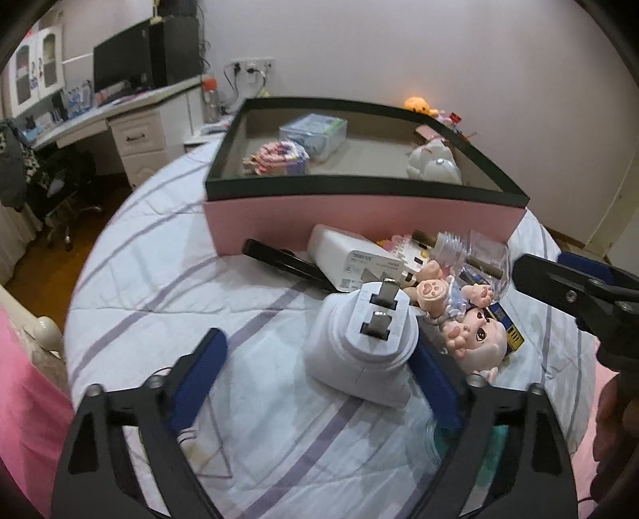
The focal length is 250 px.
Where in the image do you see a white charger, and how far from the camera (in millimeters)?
(352, 256), 118 millimeters

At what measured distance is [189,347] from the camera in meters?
0.117

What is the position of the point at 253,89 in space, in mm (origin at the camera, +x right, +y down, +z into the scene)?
(-325, -935, 1063)

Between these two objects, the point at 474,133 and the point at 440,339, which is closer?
the point at 440,339

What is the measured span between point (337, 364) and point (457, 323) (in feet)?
0.214

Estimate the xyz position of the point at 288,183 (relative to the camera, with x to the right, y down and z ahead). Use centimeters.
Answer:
(-1.4, -4.5, 13.4)

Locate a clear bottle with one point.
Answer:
(475, 256)

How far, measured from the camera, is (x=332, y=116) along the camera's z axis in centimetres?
30.4

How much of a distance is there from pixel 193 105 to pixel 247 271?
1236 mm

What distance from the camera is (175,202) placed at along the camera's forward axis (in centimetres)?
19.9

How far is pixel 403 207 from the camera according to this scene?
15.5 centimetres

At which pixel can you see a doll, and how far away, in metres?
(475, 335), 0.104 metres

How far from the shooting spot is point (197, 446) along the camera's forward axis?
0.271ft

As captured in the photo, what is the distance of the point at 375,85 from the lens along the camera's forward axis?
3.341ft

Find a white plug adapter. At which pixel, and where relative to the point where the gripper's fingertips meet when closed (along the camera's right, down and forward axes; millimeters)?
[364, 343], offset (18, -6, -49)

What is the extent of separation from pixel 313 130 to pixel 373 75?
1153mm

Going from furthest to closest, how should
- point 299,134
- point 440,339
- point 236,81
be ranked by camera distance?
point 236,81, point 299,134, point 440,339

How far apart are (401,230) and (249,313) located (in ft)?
0.391

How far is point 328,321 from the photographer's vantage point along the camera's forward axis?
0.336 ft

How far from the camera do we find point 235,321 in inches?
5.16

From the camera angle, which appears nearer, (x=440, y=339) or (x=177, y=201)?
(x=440, y=339)
